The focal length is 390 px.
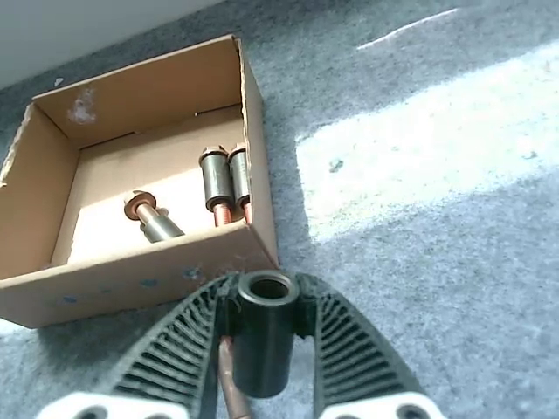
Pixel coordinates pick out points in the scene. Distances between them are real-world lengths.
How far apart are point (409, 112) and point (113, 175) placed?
0.213 metres

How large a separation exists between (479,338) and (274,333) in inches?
4.08

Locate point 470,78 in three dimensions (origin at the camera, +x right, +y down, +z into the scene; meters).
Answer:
(0.116, -0.084, 0.254)

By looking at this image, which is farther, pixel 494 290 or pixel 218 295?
pixel 494 290

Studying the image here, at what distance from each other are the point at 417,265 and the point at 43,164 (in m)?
0.254

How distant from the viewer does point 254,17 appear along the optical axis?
0.367 m

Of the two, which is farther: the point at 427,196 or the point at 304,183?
the point at 304,183

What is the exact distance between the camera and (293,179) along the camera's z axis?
0.246m

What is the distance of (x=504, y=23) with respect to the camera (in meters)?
0.275

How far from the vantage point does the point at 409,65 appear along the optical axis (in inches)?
10.89

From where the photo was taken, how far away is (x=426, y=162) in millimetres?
227

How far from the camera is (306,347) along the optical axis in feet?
0.611

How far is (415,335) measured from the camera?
17.7 centimetres

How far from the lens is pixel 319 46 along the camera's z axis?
31.5 cm

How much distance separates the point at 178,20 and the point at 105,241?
0.259m

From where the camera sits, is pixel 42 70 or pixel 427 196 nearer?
pixel 427 196

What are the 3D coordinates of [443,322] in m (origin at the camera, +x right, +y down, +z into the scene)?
(0.069, 0.051, 0.177)

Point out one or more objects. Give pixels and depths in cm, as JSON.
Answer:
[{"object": "cardboard box", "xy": [131, 274], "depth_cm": 19.1}, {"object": "black sleeve", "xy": [265, 335], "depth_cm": 11.5}]
